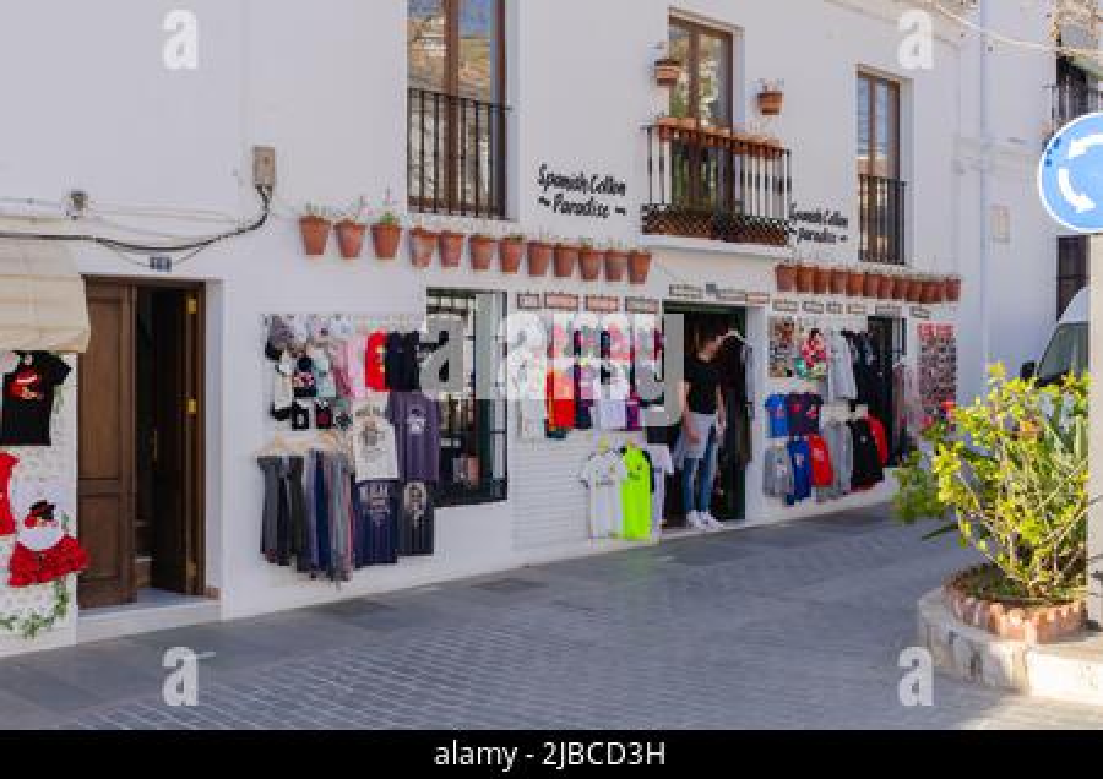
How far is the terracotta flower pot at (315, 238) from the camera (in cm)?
955.5
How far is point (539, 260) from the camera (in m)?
11.242
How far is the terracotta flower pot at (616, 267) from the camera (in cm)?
1199.6
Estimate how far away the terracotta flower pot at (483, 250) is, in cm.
1075.0
